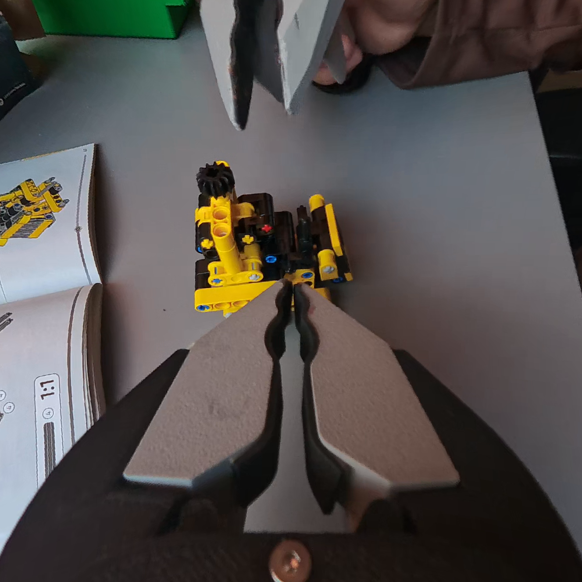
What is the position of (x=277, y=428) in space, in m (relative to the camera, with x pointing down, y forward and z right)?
(0.031, 0.076, -0.003)

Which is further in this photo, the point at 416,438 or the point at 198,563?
the point at 416,438

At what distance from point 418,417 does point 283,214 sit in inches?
4.47

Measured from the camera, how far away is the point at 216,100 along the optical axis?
272 millimetres

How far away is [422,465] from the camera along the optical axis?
2.52 inches

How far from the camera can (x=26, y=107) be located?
277mm

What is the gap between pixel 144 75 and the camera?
291mm

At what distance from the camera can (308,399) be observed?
8.1 cm

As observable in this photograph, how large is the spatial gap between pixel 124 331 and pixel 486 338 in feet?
0.60

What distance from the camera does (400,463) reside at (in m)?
0.07

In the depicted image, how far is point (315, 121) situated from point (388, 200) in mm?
85

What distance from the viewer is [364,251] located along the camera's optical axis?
0.657 feet

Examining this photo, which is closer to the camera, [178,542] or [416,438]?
[178,542]

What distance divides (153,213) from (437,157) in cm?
18.3

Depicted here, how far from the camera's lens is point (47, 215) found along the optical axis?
0.678ft

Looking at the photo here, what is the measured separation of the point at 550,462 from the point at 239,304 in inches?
5.79

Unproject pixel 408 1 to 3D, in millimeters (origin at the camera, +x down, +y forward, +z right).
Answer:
(-165, 216, 68)

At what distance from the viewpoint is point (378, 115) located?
0.26 meters

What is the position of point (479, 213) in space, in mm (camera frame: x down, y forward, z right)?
(-44, 210, 110)

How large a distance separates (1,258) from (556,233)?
30.4 cm
